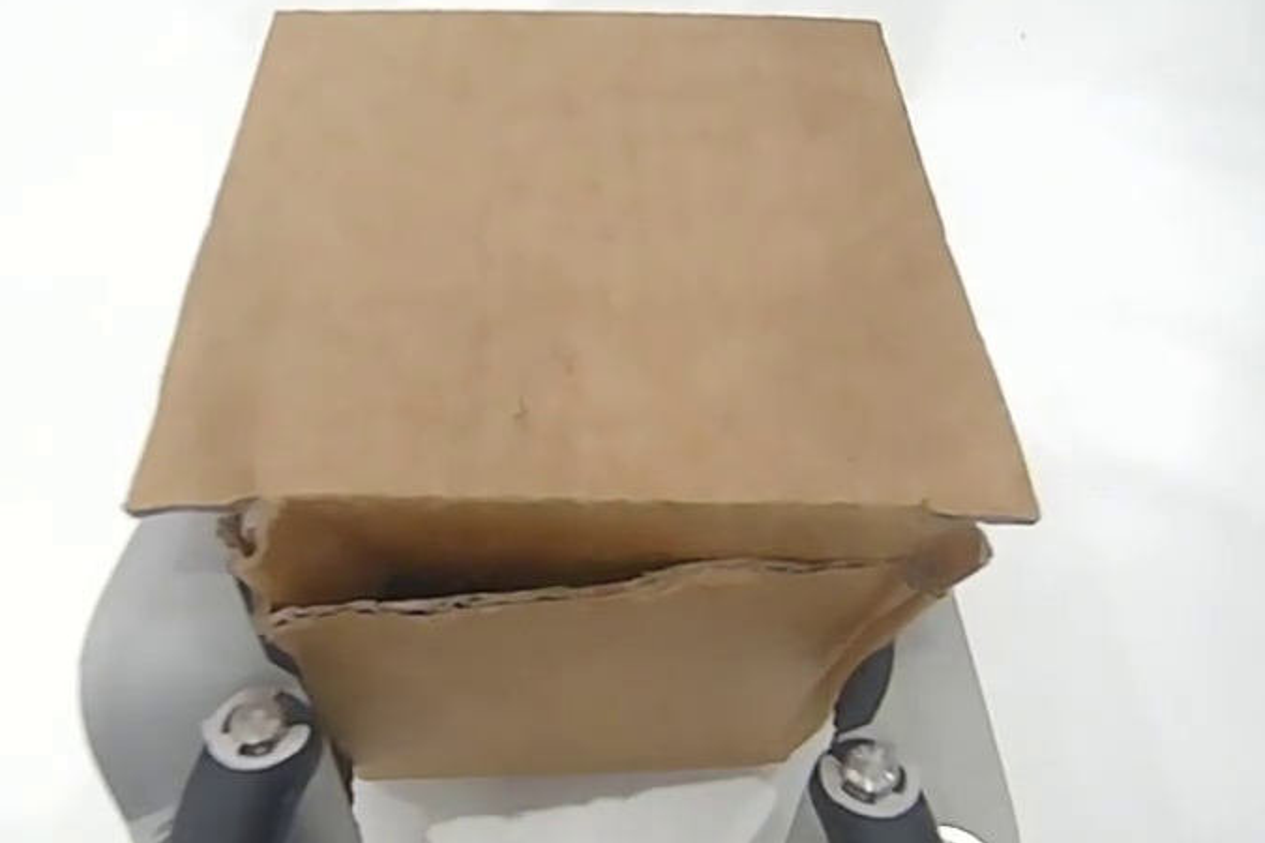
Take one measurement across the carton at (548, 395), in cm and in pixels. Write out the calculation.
True size ≈ 8.3 cm
Edges: (160, 395), (1003, 395)
Size in the image = 1003 - 160 = 843 px
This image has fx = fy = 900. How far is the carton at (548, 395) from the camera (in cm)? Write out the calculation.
Distance from the camera = focal length · true size / size in the image = 900 · 8.3 / 843 = 8.9 cm
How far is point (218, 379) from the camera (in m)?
0.087
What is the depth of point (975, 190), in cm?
21.3
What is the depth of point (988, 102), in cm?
22.5
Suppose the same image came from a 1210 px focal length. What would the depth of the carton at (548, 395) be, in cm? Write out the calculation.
Distance from the camera = focal length · true size / size in the image = 1210 · 8.3 / 843 = 11.9 cm
